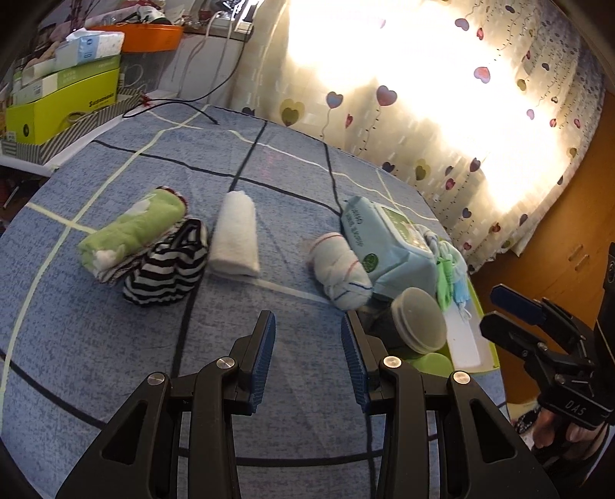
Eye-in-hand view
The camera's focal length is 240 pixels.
> Of the spot at <327, 192> and the spot at <327, 91>, which sits deeper in the scene?
The spot at <327, 91>
> What depth would a depth sensor at the camera report for the spot at <409, 87>?
50.6 cm
> How much greater is the camera distance to the spot at <204, 143> than to the spot at <134, 271>?
19.2 cm
> Where along the depth axis is the spot at <401, 233>, counting from the camera?
25.8 cm
> how far away is the spot at <176, 308> from the camera in this shot
16.7 cm
